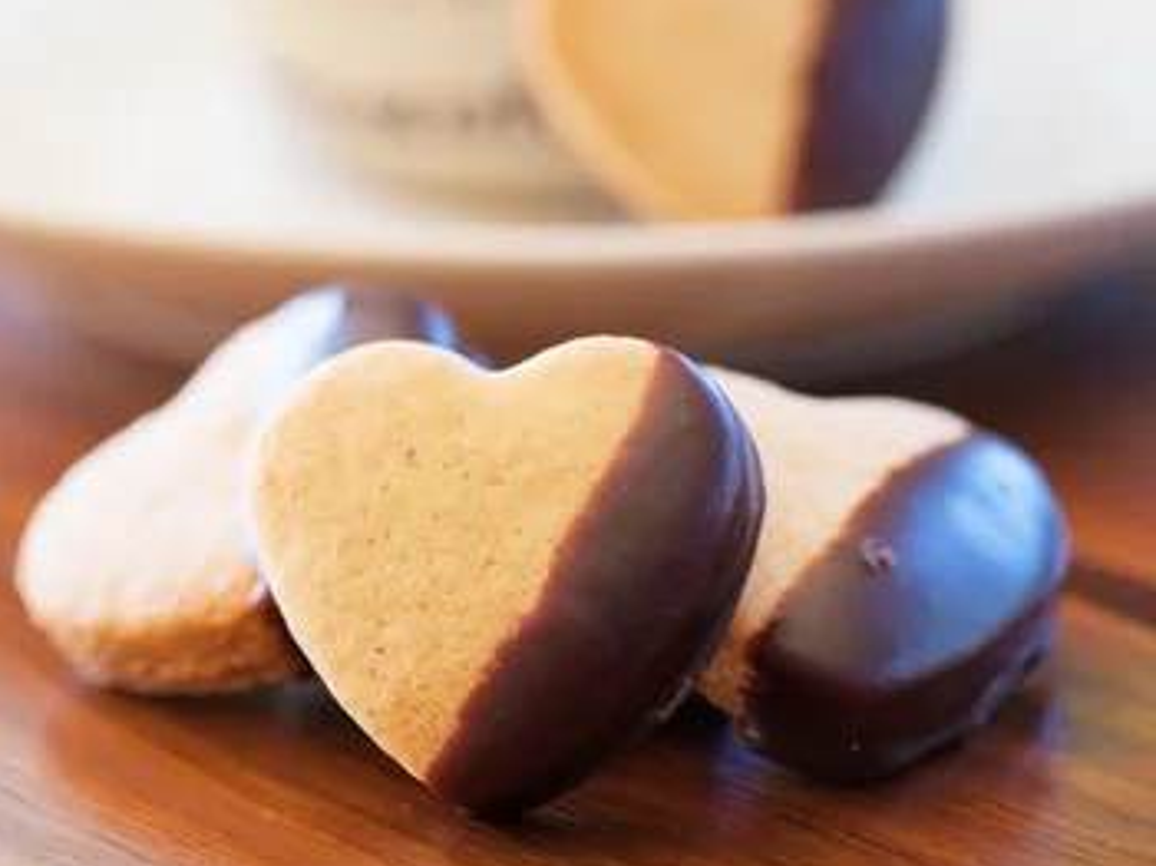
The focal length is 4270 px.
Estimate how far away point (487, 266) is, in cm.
33.6
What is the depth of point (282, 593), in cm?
29.1
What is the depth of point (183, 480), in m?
0.310
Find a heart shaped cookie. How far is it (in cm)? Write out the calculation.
Location: (506, 550)
Edge pixels: (262, 563), (758, 530)
Size in pixels = √((758 − 262)² + (563 − 530)²) = 497 px
Real size ≈ 3.3 cm
Depth = focal length × real size / size in pixels = 4270 × 3.3 / 497 = 28.4 cm
